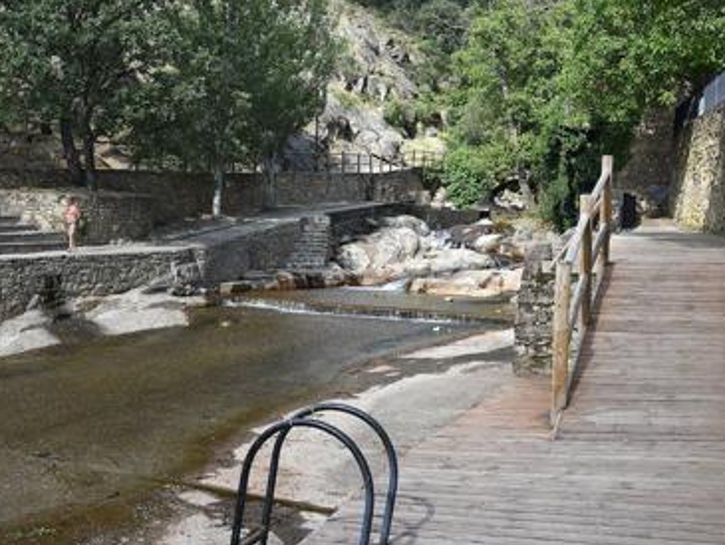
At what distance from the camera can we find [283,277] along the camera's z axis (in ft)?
81.0

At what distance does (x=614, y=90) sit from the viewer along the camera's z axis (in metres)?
24.5

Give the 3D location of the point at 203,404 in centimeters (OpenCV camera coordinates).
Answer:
(-228, 189, 1165)

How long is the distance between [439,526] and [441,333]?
43.0 ft

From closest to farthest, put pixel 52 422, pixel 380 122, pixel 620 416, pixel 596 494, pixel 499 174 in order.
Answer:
pixel 596 494 < pixel 620 416 < pixel 52 422 < pixel 499 174 < pixel 380 122

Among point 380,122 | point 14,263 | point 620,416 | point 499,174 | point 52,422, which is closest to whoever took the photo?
point 620,416

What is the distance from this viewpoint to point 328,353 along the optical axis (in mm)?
15642

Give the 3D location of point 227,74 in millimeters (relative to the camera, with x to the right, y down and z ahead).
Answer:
(-4576, -6682, 27731)

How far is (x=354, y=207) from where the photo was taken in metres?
36.7

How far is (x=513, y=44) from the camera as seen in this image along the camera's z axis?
3469cm

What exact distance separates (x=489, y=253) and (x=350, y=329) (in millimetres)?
13098

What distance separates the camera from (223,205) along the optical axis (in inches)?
1352

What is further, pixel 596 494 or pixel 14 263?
pixel 14 263

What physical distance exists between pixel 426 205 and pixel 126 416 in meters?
33.1

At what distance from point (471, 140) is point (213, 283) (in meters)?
20.9

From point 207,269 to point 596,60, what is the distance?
12.3 m

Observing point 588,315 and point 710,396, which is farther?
point 588,315

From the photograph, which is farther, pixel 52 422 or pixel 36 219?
pixel 36 219

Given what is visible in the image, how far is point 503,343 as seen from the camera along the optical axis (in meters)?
15.8

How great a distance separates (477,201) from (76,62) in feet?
75.6

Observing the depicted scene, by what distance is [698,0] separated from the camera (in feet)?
61.3

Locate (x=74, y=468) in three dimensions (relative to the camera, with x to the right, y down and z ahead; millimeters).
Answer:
(-3153, 2146, 8788)

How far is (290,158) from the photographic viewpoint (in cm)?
4498
